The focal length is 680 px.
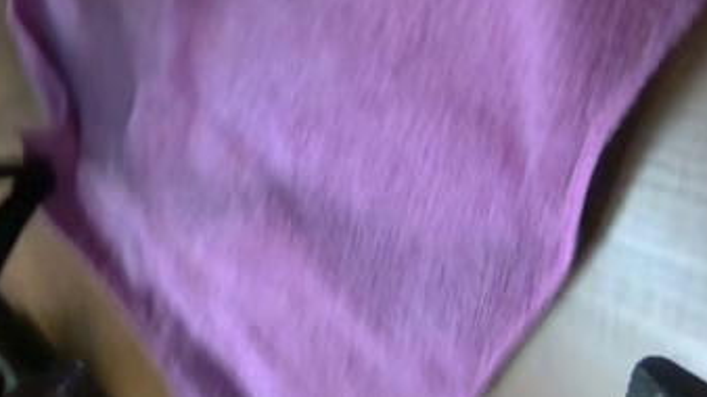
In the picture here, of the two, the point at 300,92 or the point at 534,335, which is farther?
the point at 300,92

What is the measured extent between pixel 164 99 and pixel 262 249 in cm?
7.3

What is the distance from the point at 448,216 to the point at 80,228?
0.752ft

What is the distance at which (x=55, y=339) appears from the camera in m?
0.48

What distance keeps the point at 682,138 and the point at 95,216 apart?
279 mm

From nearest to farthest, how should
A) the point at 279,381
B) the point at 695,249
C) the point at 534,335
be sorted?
the point at 695,249 < the point at 534,335 < the point at 279,381

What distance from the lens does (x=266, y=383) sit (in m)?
0.27

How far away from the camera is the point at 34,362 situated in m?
0.49

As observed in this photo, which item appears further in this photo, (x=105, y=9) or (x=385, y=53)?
(x=105, y=9)

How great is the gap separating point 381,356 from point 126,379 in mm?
232

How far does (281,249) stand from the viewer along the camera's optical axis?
23.2 centimetres

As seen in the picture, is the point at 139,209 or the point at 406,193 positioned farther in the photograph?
the point at 139,209

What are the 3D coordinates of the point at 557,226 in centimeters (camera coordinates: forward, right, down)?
(15.4, 4.6, 0.6)

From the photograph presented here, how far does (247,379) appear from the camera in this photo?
275 millimetres

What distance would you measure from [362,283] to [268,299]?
0.05 metres

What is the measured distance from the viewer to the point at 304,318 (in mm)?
235

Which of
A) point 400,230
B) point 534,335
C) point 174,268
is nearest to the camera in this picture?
point 534,335

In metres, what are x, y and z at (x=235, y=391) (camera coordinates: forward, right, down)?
(0.279, -0.048, 0.078)

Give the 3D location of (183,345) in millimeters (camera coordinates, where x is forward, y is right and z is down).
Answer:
(300, -75, 64)

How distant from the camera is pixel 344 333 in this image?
222 millimetres

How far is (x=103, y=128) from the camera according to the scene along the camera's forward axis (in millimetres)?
309

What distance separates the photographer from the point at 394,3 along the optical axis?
16.9cm

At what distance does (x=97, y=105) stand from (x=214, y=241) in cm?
9.6
